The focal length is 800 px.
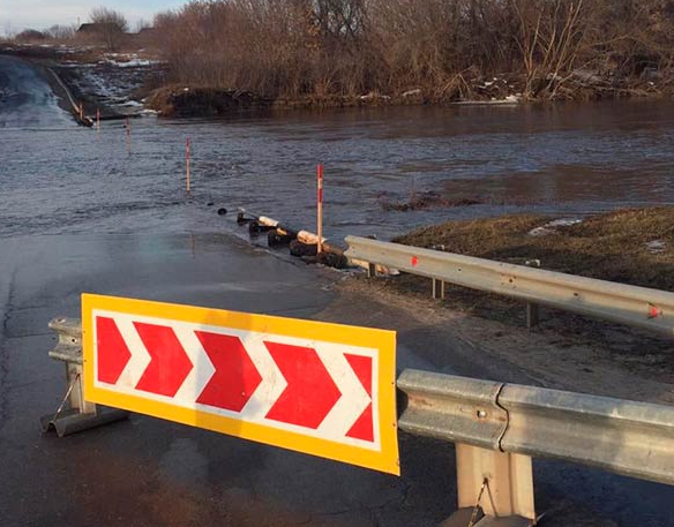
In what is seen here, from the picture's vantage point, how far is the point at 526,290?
23.8 ft

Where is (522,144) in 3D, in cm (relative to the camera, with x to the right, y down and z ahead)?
(678, -435, 2943)

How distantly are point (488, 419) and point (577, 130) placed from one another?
107 feet

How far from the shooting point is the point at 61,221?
15504 millimetres

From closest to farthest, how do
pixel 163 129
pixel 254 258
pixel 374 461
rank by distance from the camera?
pixel 374 461
pixel 254 258
pixel 163 129

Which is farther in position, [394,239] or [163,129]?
[163,129]

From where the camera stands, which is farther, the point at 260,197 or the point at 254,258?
the point at 260,197

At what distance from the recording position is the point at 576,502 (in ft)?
13.8

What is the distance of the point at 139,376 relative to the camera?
4.85 metres

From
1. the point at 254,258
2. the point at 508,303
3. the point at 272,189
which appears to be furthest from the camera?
the point at 272,189

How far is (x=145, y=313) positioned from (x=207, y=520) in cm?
128

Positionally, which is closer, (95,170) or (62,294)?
(62,294)

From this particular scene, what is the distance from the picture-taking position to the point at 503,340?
7.06 m

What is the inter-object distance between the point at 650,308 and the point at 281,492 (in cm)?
339

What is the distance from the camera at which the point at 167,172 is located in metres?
24.1

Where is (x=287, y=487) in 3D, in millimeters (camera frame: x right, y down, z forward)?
(-273, 1246, 4455)

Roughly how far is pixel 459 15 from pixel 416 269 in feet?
203

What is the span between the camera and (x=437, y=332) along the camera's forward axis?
736 centimetres

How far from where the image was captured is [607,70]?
61662 mm

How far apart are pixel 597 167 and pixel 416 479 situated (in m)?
19.6

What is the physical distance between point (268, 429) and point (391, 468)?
76 cm

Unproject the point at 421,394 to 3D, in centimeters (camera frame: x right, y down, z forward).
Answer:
(40, 63, 382)

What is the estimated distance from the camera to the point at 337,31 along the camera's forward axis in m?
73.6
